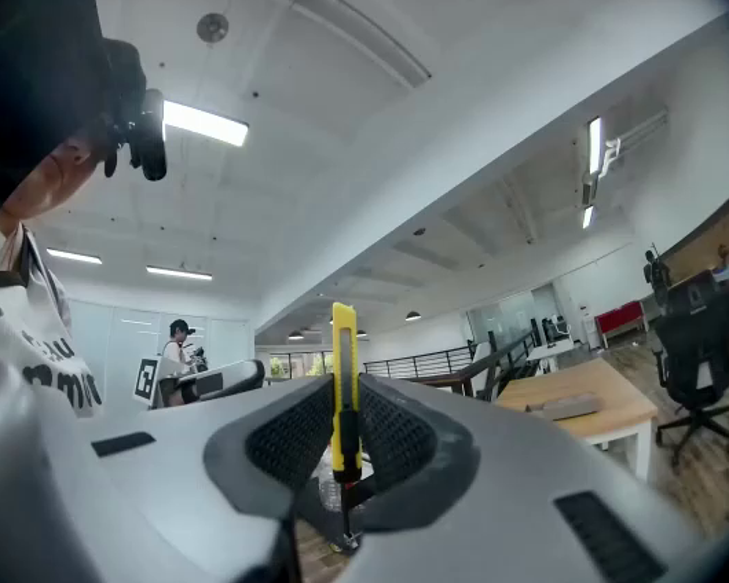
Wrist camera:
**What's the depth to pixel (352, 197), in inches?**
86.9 in

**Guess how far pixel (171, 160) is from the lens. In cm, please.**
177.6 cm

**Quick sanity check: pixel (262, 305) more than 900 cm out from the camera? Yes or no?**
No

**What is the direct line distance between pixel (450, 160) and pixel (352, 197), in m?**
1.197 m

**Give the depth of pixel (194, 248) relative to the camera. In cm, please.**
366.8 cm

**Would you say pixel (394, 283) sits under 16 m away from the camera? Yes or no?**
Yes

